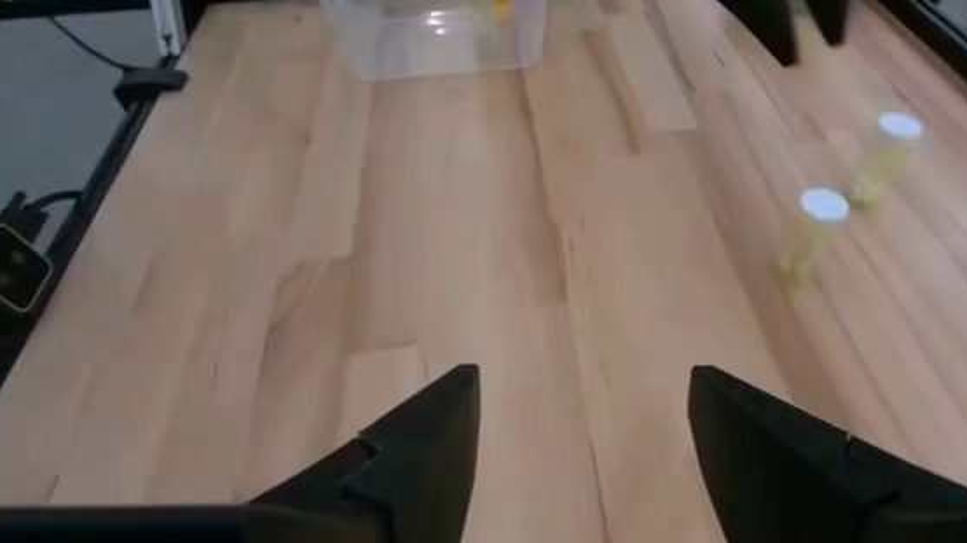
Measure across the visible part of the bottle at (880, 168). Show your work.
Physical size ≈ 6.7 cm
Endpoints: (862, 207), (906, 114)
Size in the image = √((906 - 862)² + (207 - 114)²) = 103 px
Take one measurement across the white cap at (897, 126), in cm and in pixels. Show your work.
Physical size ≈ 2.8 cm
Endpoints: (878, 126), (922, 126)
Size in the image = 922 - 878 = 44 px
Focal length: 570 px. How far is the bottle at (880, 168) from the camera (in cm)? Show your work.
Depth = focal length · physical size / size in the image = 570 · 6.7 / 103 = 37.1 cm
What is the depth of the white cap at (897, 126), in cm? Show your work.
Depth = focal length · physical size / size in the image = 570 · 2.8 / 44 = 36.3 cm
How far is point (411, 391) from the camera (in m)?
0.315
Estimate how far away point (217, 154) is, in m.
0.455
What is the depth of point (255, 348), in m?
0.336
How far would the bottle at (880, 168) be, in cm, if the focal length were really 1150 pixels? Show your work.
Depth = focal length · physical size / size in the image = 1150 · 6.7 / 103 = 74.8 cm
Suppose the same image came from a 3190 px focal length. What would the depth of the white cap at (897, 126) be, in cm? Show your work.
Depth = focal length · physical size / size in the image = 3190 · 2.8 / 44 = 203.0 cm
